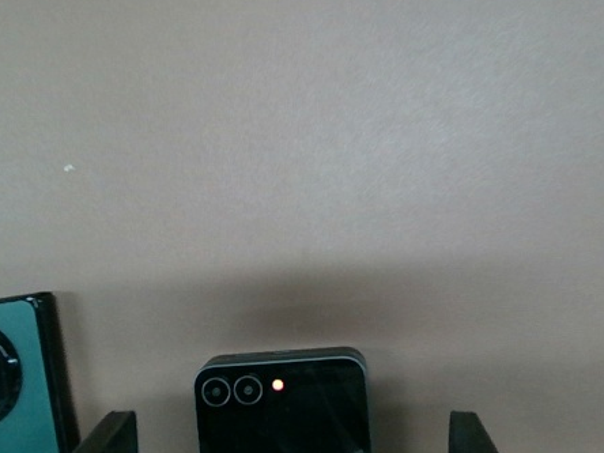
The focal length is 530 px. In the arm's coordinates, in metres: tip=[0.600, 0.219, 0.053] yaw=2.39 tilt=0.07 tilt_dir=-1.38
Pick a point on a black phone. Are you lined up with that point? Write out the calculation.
Black phone: pixel (284, 416)
Going straight down, the gripper lands at: (308, 372)
Error right in the picture ≈ -0.010 m
Error up in the picture ≈ -0.017 m
Picture right, in the arm's axes = (cos(yaw), sin(yaw)) = (cos(2.39), sin(2.39)) = (-0.731, 0.683)
Picture up, in the arm's axes = (-sin(yaw), cos(yaw)) = (-0.683, -0.731)
Move = error right × picture right + error up × picture up = -0.010 × (-0.731, 0.683) + (-0.017) × (-0.683, -0.731) = (0.019, 0.006) m
New position = tip + move = (0.600, 0.219) + (0.019, 0.006) = (0.619, 0.225) m
Distance to move = √(0.019² + 0.006²) = 0.01992 m
Lined up (within 0.02 m)? 0.01992 < 0.02, so yes
